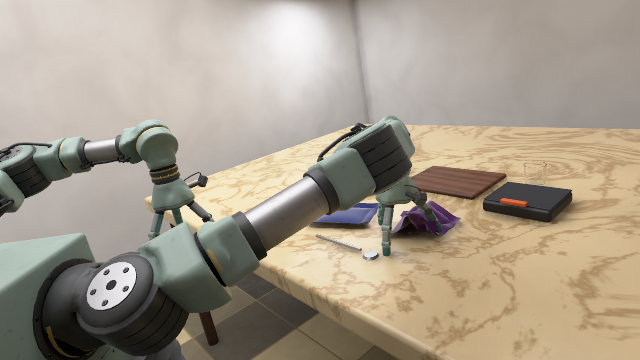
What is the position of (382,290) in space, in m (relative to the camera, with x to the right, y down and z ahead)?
(0.120, 0.212, 0.743)

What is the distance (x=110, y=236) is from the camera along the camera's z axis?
6.443 ft

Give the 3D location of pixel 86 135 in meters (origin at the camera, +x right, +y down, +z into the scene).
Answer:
(-1.110, -0.212, 1.842)

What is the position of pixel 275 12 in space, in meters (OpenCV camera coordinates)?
(-0.277, -1.043, 2.412)

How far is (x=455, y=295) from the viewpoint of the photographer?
0.691 m

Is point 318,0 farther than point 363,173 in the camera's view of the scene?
Yes

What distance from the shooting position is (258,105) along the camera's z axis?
7.926 ft

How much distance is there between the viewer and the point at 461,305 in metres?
0.663

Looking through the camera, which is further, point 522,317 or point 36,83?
point 36,83

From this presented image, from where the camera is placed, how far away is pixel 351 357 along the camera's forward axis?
1.644 m

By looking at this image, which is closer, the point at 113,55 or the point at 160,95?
the point at 113,55

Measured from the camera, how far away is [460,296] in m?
0.686

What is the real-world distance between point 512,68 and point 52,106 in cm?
231.2

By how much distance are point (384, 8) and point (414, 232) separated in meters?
2.128

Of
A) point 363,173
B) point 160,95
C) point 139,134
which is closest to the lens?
point 363,173

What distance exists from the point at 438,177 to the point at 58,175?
1.016 meters

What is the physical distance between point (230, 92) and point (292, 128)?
0.498 metres

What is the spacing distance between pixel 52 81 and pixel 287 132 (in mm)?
1302

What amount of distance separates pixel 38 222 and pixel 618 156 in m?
2.279

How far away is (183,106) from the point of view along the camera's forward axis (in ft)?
6.952

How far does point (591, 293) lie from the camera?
2.084 feet

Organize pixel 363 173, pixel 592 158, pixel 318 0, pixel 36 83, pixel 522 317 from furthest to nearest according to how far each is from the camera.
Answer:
pixel 318 0 → pixel 36 83 → pixel 592 158 → pixel 522 317 → pixel 363 173

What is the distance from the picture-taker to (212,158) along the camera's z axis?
2264 millimetres
